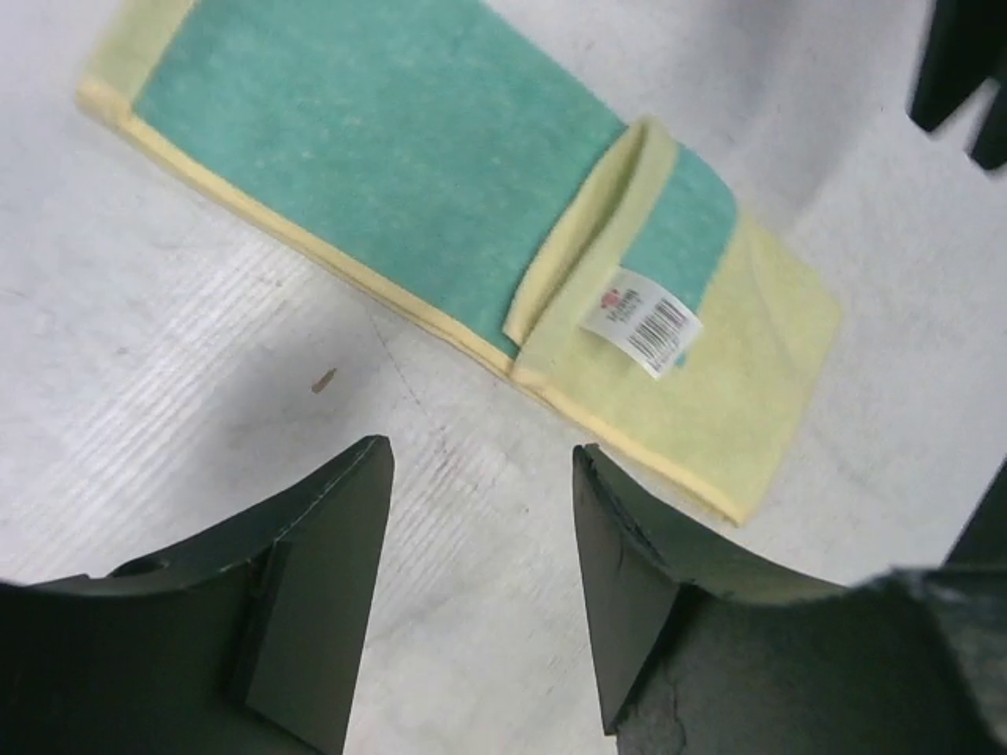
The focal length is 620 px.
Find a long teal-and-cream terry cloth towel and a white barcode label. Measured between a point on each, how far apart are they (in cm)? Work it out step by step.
Long teal-and-cream terry cloth towel: at (400, 137), depth: about 25.1 cm
White barcode label: at (634, 315), depth: about 25.5 cm
Offset in the image plane: about 12.0 cm
Depth offset = 25.5 - 25.1 = 0.4 cm
Straight-line distance = sqrt(offset in the image plane^2 + depth offset^2) = sqrt(12.0^2 + 0.4^2) = 12.0 cm
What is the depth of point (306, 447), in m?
0.246
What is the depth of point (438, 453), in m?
0.263
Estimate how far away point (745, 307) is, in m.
0.310
